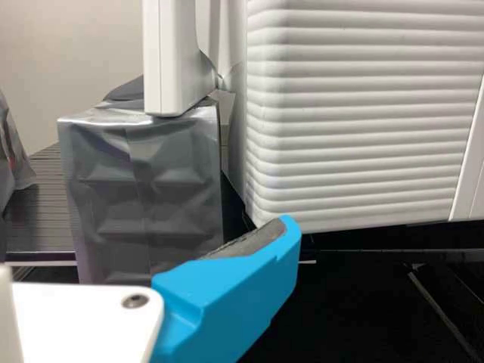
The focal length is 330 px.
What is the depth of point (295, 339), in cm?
47.6
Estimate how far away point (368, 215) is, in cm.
20.7
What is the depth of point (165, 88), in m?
0.18
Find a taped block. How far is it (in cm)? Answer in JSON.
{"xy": [144, 190], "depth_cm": 20.3}
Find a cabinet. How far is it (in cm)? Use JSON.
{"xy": [355, 113], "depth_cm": 18.0}
